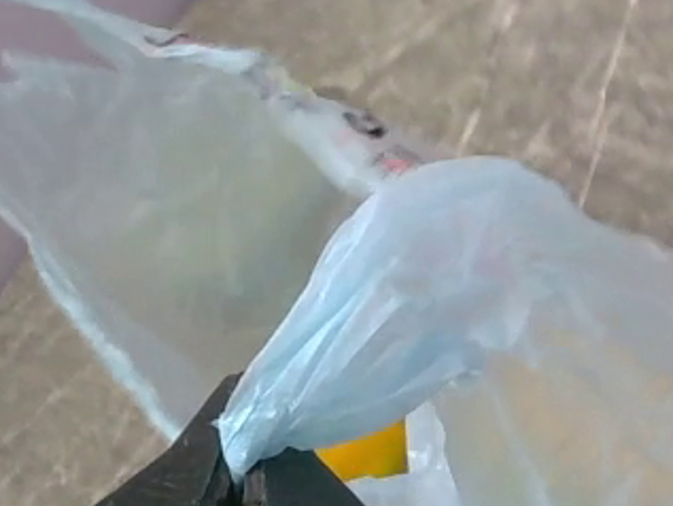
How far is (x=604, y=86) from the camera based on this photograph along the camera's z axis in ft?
2.045

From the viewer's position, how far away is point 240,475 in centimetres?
9.9

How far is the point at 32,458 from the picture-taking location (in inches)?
28.66

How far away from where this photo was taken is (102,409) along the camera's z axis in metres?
0.715

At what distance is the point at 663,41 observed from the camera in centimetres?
61.8

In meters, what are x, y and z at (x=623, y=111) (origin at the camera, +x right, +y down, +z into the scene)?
(0.200, -0.098, 0.603)

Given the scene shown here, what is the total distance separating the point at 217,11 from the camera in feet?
3.162

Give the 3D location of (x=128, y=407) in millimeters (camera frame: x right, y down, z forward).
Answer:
(-178, 132, 701)

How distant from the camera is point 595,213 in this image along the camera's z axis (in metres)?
0.569

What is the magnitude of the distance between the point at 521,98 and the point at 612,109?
0.245 feet

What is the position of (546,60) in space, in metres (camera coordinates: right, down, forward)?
(0.162, -0.148, 0.665)

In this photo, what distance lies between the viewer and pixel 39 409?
29.95 inches

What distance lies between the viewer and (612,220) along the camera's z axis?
562 mm

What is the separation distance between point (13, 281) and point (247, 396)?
83.8cm
